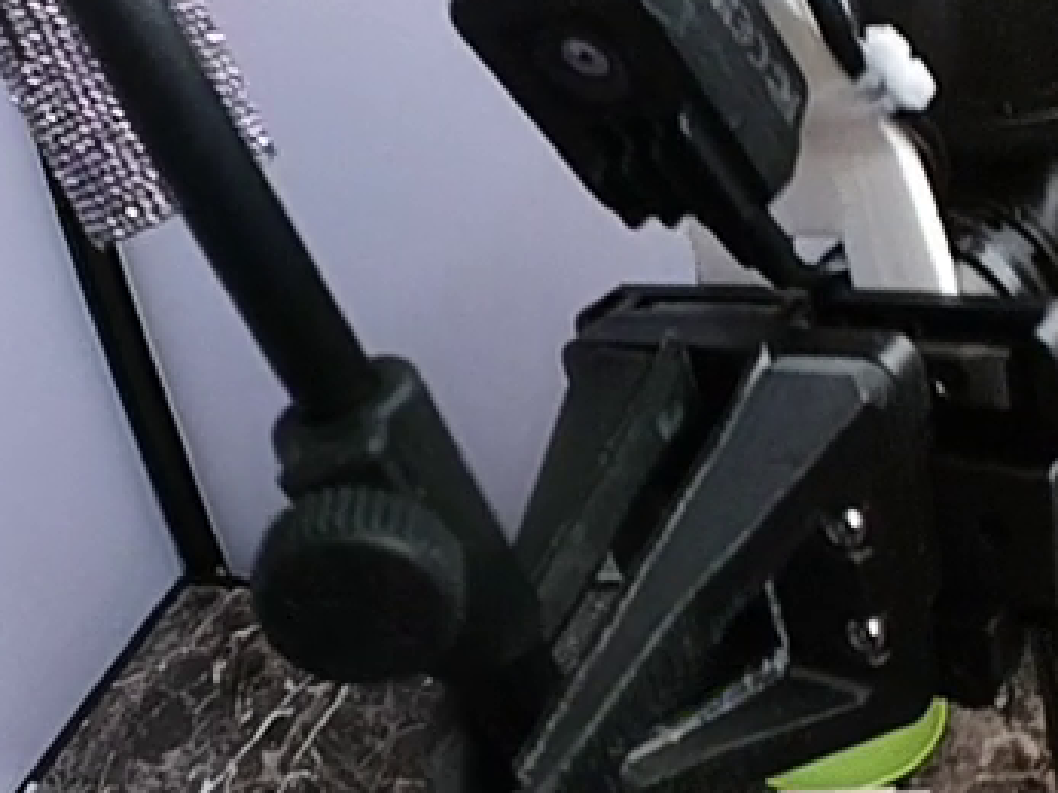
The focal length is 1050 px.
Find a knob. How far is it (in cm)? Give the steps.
Location: (361, 571)
Edges: (254, 585), (464, 585)
Apparent span = 464 − 254 = 210 px
Real span ≈ 2.1 cm
Distance from the camera = focal length × real span / apparent span = 1050 × 2.1 / 210 = 10.5 cm
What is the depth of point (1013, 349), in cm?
14.2
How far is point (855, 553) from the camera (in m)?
0.148
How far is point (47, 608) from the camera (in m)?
0.800
